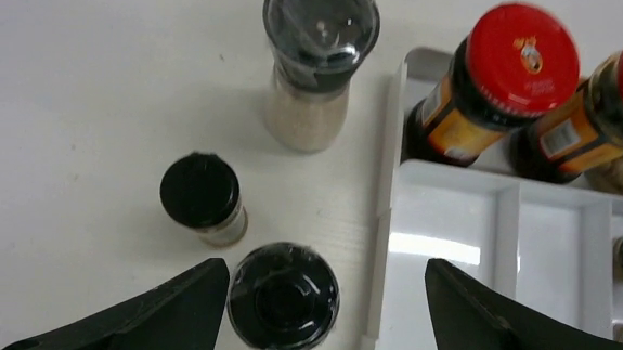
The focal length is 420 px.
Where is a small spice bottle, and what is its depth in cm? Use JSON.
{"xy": [198, 189], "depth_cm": 21.9}
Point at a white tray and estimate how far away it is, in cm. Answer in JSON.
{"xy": [533, 240], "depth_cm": 35.5}
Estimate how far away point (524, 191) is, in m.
0.340
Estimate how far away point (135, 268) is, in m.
0.307
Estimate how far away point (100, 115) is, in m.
0.323
